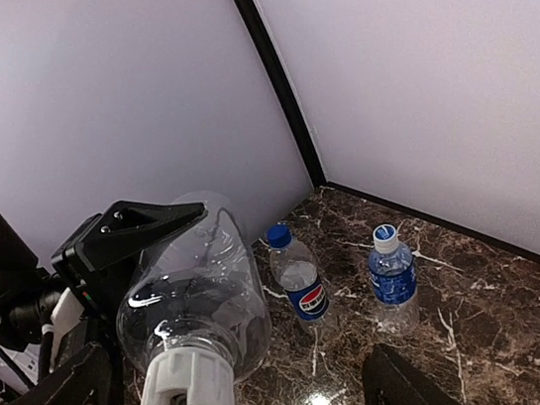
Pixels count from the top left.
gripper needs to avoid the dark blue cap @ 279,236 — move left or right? left
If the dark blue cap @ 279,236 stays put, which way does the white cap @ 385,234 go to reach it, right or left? left
